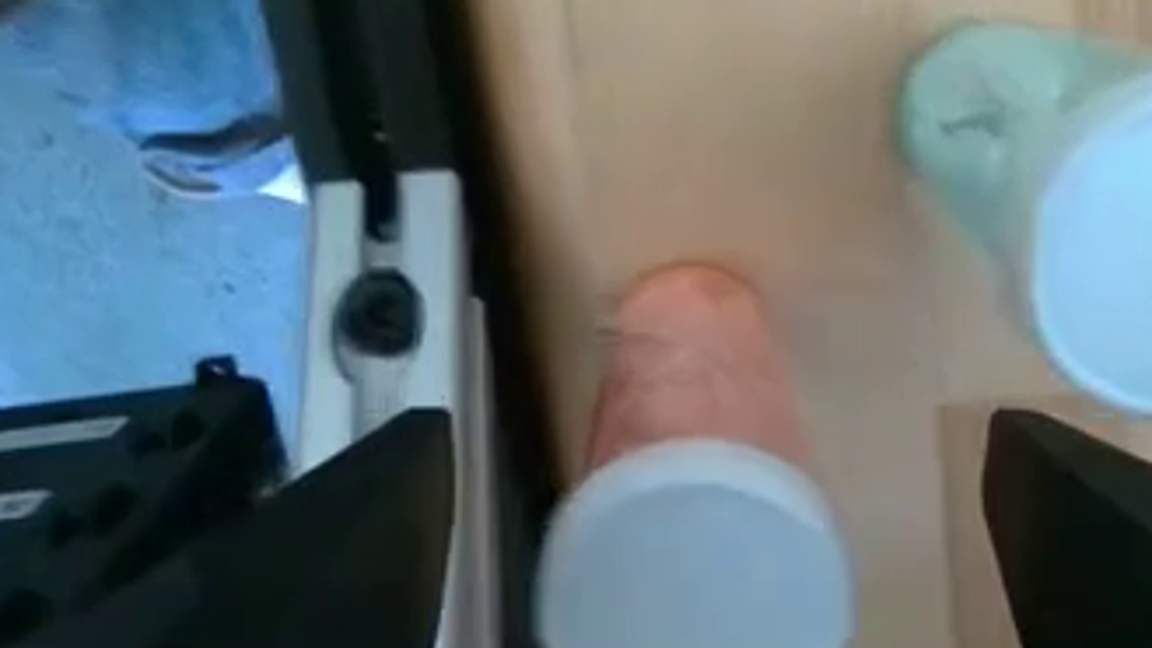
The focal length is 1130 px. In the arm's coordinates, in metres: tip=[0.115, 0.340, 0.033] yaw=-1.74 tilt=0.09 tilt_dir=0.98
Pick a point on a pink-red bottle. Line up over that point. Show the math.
Pink-red bottle: pixel (691, 502)
Where the gripper would land: (740, 436)
Offset right in the image ≈ -0.005 m
Offset up in the image ≈ 0.000 m
Image right, in the arm's axes = (cos(yaw), sin(yaw)) = (cos(-1.74), sin(-1.74)) = (-0.168, -0.986)
Image up, in the arm's axes = (-sin(yaw), cos(yaw)) = (0.986, -0.168)
Move = offset right × image right + offset up × image up = -0.005 × (-0.168, -0.986) + 0.000 × (0.986, -0.168) = (0.001, 0.005) m
Target = tip + move = (0.115, 0.340) + (0.001, 0.005) = (0.116, 0.345) m
Distance to move = √(0.001² + 0.005²) = 0.005 m
Lined up already (within 0.02 m)? 0.005 < 0.02, so yes
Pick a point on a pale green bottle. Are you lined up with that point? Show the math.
Pale green bottle: pixel (1146, 204)
Where the gripper would land: (740, 436)
Offset right in the image ≈ 0.027 m
Offset up in the image ≈ 0.030 m
Image right, in the arm's axes = (cos(yaw), sin(yaw)) = (cos(-1.74), sin(-1.74)) = (-0.168, -0.986)
Image up, in the arm's axes = (-sin(yaw), cos(yaw)) = (0.986, -0.168)
Move = offset right × image right + offset up × image up = 0.027 × (-0.168, -0.986) + 0.030 × (0.986, -0.168) = (0.025, -0.032) m
Target = tip + move = (0.115, 0.340) + (0.025, -0.032) = (0.140, 0.308) m
Distance to move = √(0.025² + (-0.032)²) = 0.041 m
Lined up (within 0.02 m)? 0.041 ≥ 0.02, so no
